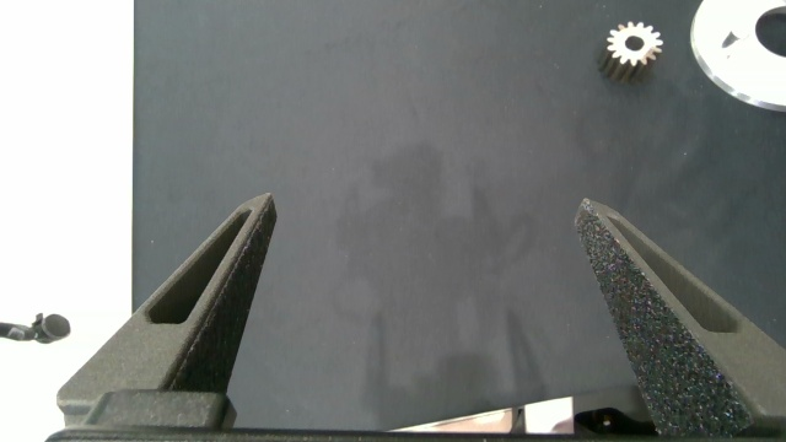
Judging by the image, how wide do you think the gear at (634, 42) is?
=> It's about 0.037 m across.
